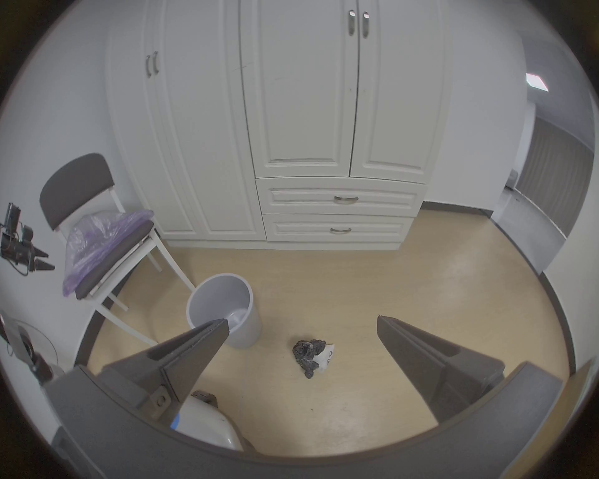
**Question:** How far is point (333, 264) from where the picture was taken? Answer in a sentence.
**Answer:** Point (333, 264) lies at roughly 34.1 inches from the camera.

**Question:** Straight-line distance, point (379, 293) to point (191, 236)? Answer in a sentence.
**Answer:** As the crow flies, point (379, 293) to point (191, 236) is 44.5 inches.

**Question:** Tell me the distance from the camera to point (406, 111). Answer in a sentence.
**Answer:** The distance between the lens and point (406, 111) is 17.1 inches.

